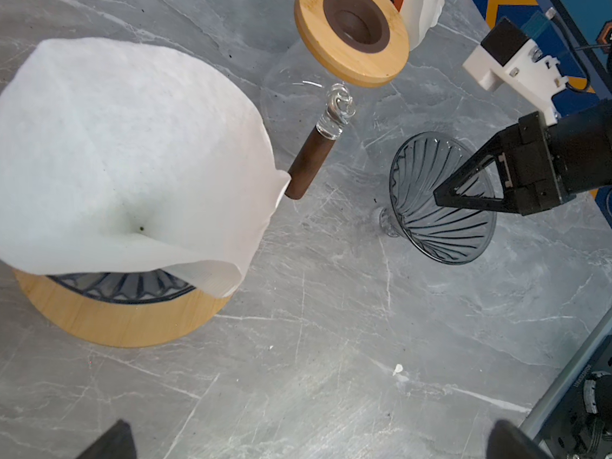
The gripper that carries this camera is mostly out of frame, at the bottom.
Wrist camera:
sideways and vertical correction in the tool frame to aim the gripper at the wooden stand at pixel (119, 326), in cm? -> Aligning the claw with the wooden stand at pixel (119, 326) in the tool frame takes 9.5 cm to the left and 3.2 cm down.
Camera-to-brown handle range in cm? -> I'd say 28.7 cm.
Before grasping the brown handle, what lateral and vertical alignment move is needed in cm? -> That's 0.7 cm to the right and 1.8 cm up.
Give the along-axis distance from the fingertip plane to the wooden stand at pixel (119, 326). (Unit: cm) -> 8.3 cm or so.
